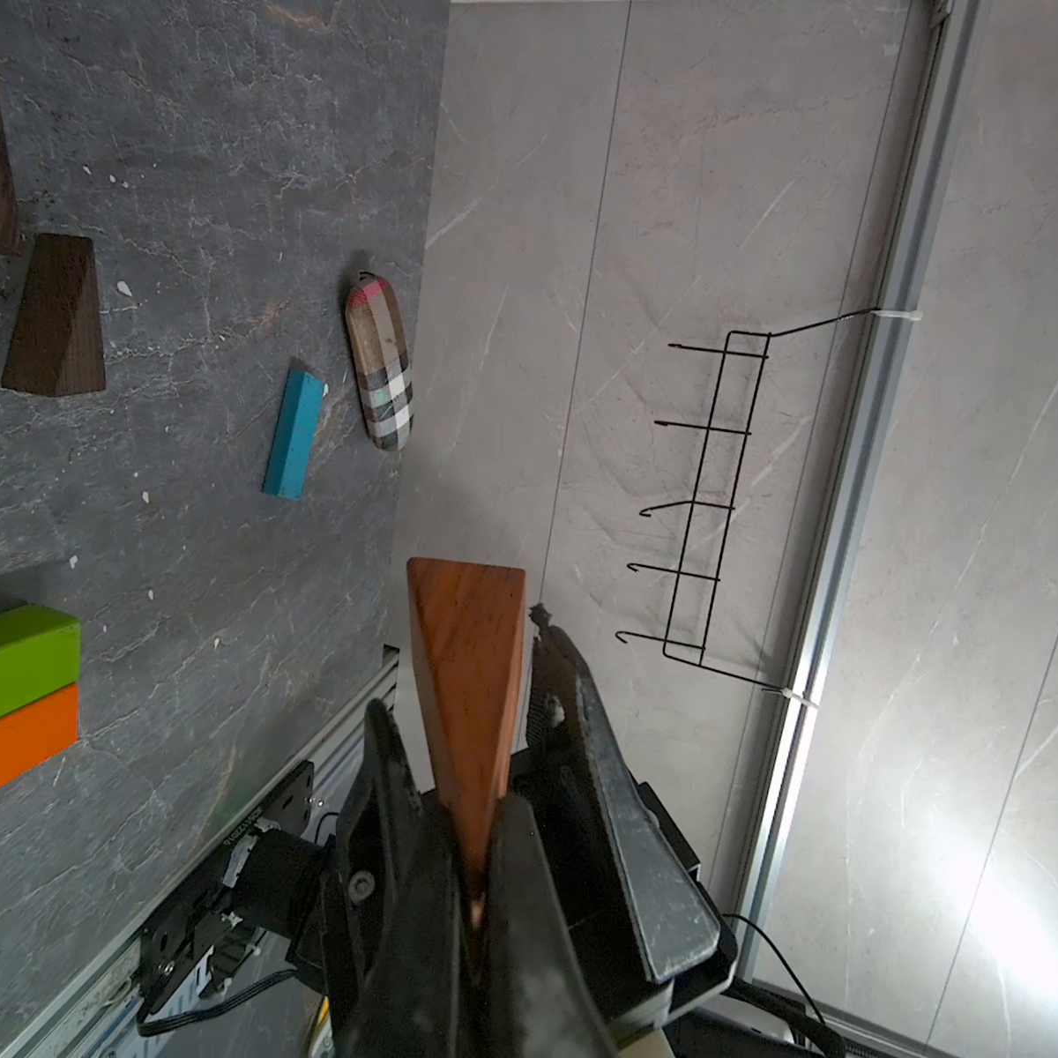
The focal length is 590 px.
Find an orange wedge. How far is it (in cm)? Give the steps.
Pixel: (466, 659)
Opposite edges: (467, 562), (467, 894)
Size in the image = 894 - 562 = 332 px
True size ≈ 5.0 cm
Distance from the camera = focal length · true size / size in the image = 590 · 5.0 / 332 = 8.9 cm
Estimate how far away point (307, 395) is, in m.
0.441
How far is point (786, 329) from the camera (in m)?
0.601
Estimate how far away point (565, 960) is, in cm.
6.6
